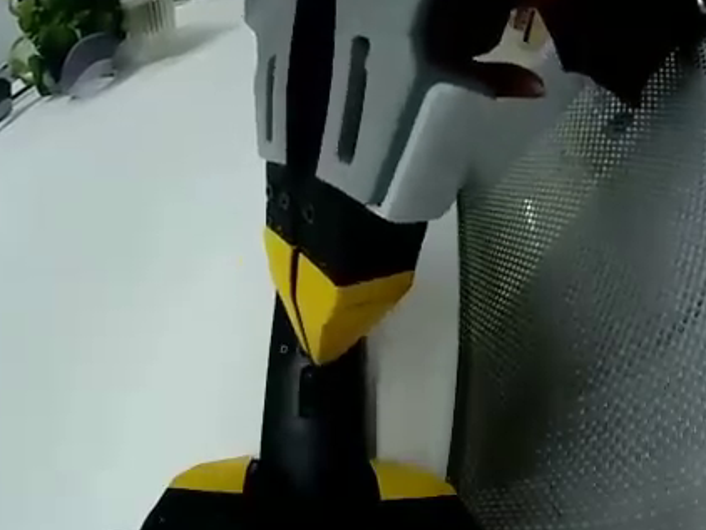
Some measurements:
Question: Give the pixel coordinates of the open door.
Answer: Open door not found.

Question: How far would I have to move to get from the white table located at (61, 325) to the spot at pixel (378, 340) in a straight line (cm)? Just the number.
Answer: 17.4

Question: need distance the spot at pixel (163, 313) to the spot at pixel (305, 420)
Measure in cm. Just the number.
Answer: 9.3

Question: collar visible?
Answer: No.

